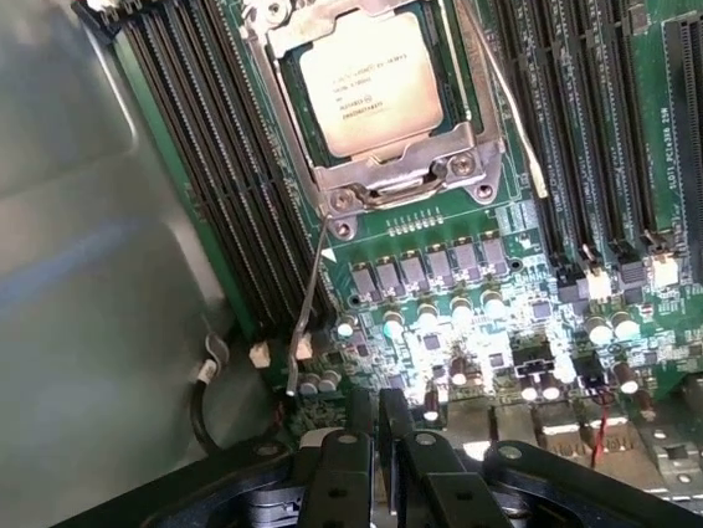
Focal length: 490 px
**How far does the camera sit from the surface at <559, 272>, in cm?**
The camera is 17.5 centimeters from the surface at <559, 272>.

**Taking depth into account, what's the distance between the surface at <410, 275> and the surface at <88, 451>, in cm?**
~12.5 centimeters

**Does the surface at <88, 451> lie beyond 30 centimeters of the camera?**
No

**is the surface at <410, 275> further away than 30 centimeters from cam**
No

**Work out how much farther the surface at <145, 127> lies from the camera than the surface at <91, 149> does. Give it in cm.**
The gap is 2.6 centimeters.

